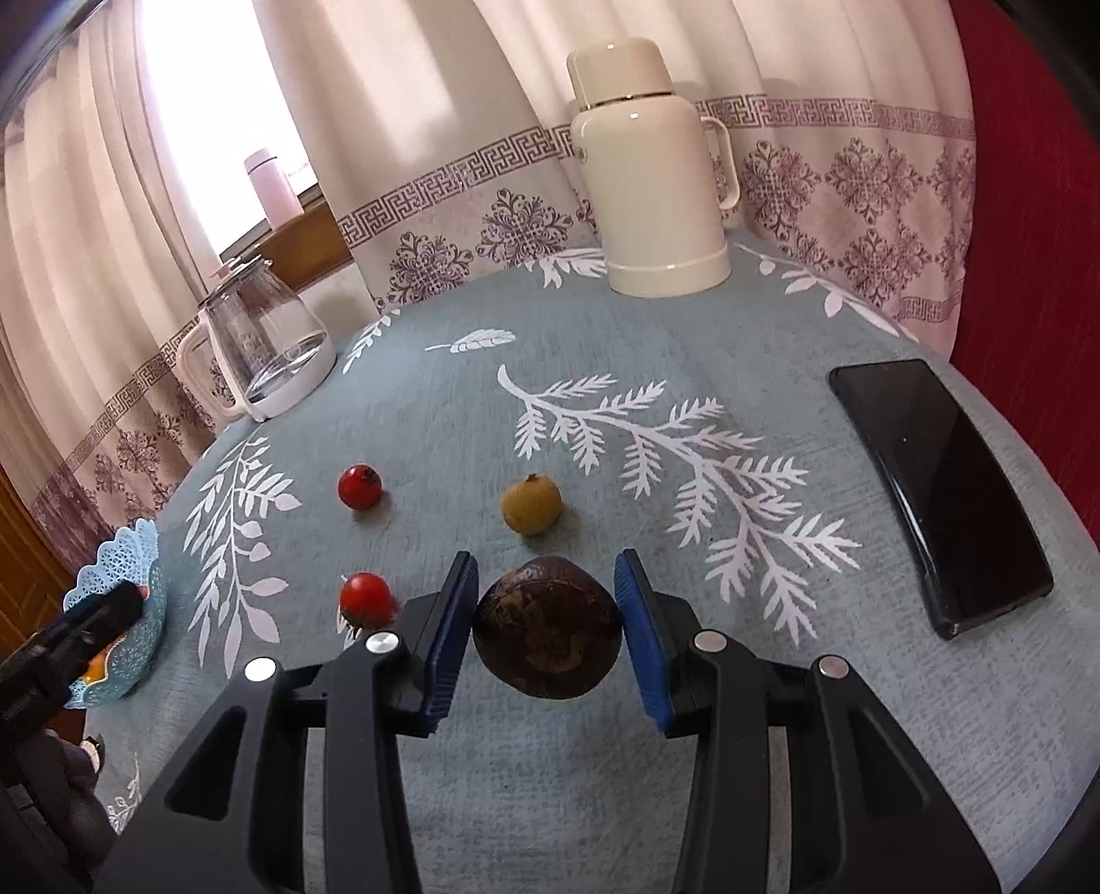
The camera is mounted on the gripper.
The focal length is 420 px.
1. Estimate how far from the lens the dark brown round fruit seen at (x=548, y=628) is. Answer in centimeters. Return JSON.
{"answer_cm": 9.9}
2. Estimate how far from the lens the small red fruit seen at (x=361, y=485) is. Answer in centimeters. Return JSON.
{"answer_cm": 24.9}
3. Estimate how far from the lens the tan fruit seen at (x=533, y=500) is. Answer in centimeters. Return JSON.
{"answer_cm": 19.2}
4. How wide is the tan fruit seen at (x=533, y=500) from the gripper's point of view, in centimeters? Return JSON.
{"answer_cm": 2.9}
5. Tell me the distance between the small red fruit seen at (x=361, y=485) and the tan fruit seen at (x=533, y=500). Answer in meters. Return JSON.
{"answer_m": 0.125}
